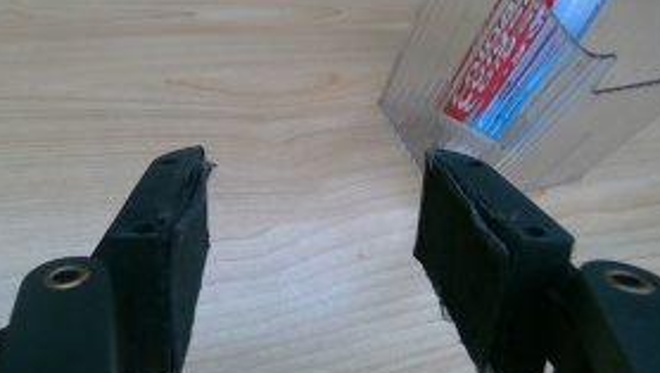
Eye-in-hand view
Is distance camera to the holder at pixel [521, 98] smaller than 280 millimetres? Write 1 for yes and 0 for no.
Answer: 1
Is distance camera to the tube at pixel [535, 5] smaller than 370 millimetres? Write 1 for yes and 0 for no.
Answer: 1
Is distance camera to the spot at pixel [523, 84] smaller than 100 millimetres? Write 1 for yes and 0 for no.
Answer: 0
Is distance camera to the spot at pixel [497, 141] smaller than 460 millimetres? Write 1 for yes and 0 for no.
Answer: 1
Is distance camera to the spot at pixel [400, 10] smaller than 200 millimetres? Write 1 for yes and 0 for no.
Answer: 0
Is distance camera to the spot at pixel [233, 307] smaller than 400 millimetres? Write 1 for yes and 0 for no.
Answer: 1
